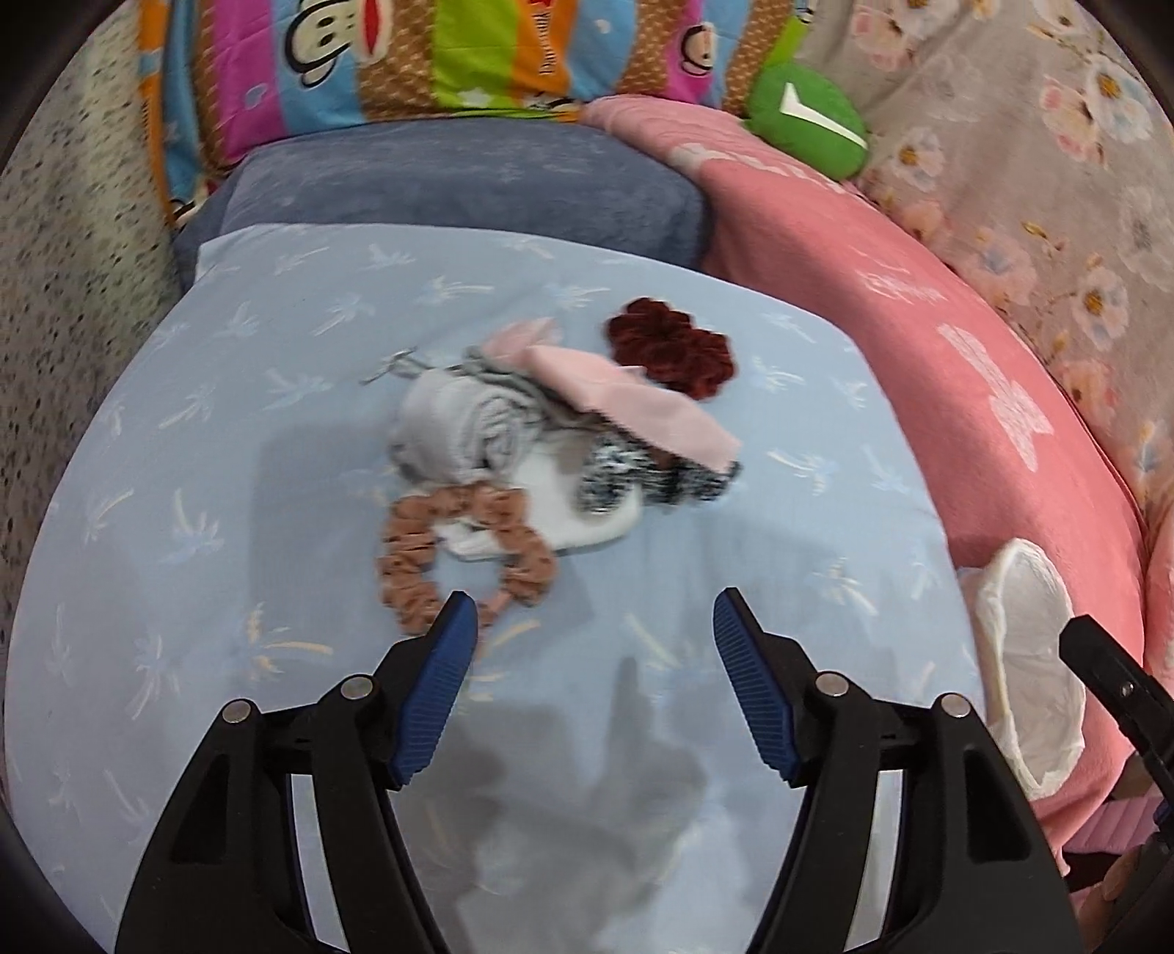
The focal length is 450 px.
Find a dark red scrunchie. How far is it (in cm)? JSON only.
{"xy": [672, 346], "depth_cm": 27.4}
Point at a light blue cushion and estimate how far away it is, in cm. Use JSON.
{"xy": [221, 470], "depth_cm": 18.2}
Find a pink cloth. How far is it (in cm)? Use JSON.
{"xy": [632, 401], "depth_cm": 18.7}
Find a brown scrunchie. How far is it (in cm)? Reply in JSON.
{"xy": [456, 547], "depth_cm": 18.8}
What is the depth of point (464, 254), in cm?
33.0
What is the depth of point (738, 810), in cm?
15.3
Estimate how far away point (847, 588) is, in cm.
23.3
